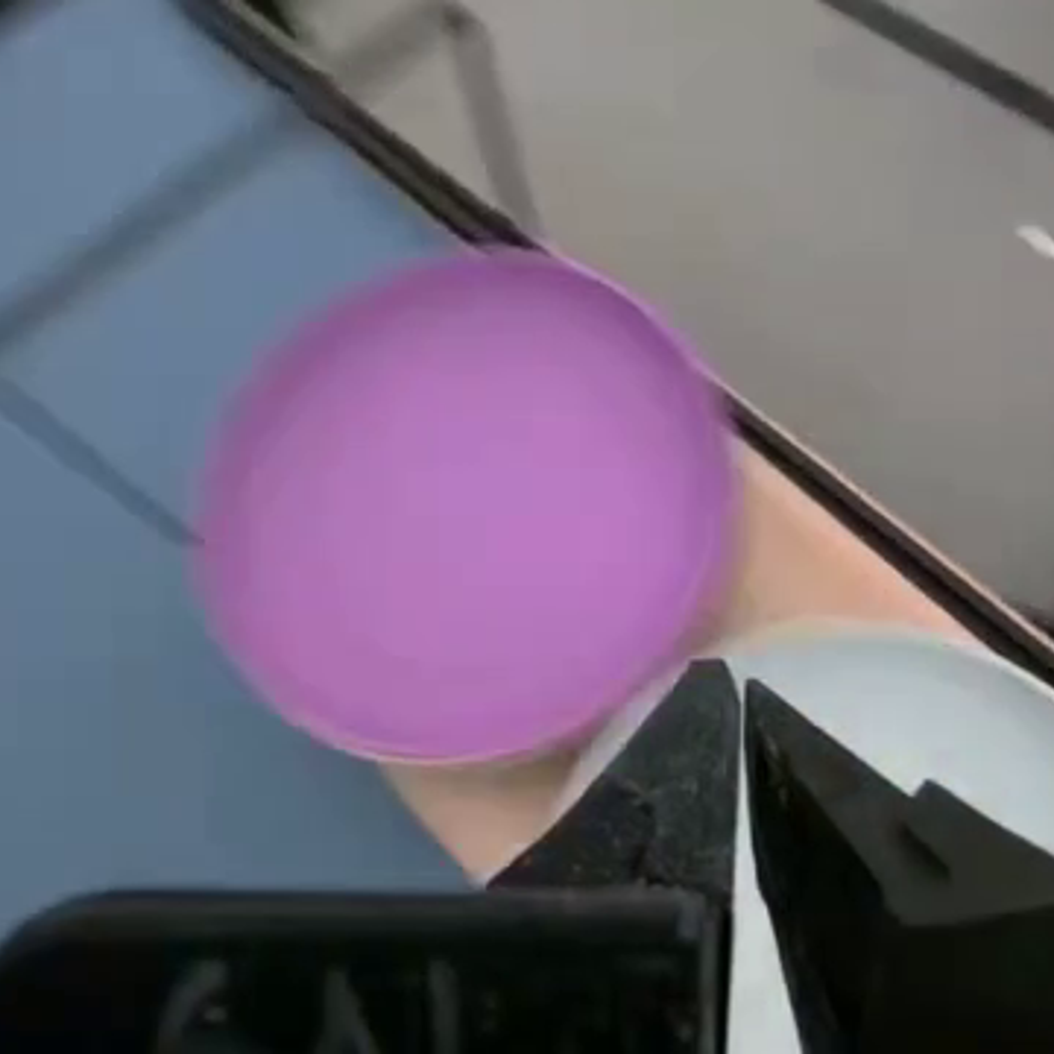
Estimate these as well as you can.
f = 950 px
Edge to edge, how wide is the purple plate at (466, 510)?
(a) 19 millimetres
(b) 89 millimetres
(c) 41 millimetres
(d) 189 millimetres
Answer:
d
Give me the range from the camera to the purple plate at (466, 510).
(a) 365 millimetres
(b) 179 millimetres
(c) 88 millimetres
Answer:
a
